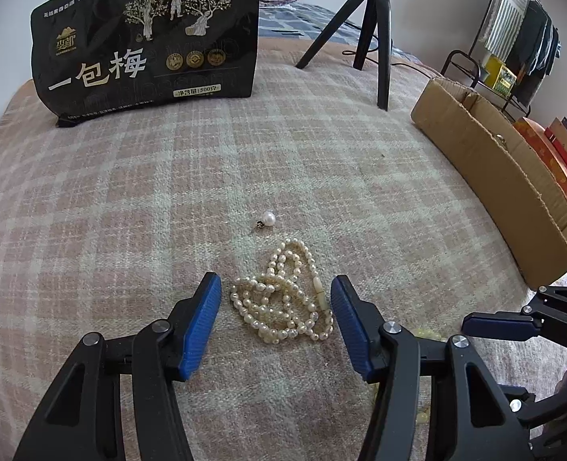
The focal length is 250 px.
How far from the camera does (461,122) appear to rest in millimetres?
179

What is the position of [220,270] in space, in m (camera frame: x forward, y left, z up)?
(0.127, 0.033, -0.022)

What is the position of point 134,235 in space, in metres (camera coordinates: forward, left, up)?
(0.127, 0.088, -0.004)

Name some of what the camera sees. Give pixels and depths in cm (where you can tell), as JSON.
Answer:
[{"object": "heaped pearl necklace", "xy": [282, 296]}, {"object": "black tripod", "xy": [369, 27], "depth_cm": 24.3}, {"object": "single pearl pendant", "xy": [267, 218], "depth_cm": 14.3}, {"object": "black snack bag", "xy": [144, 40], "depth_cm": 14.4}]

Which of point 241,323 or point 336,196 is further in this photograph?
point 336,196

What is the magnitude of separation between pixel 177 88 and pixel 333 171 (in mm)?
164

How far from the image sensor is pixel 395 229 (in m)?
0.159

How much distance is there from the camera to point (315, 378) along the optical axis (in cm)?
10.5

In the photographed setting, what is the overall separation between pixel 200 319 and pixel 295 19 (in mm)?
884

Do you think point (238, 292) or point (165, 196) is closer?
point (238, 292)

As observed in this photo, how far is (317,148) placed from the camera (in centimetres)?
19.0

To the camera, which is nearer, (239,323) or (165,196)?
(239,323)

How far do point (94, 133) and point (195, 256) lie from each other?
169 millimetres

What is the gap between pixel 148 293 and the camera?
0.113 metres

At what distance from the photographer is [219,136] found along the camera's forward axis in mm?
181

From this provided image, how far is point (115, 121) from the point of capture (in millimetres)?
178

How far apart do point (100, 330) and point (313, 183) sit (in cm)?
16.3

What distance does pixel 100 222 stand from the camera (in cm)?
12.6
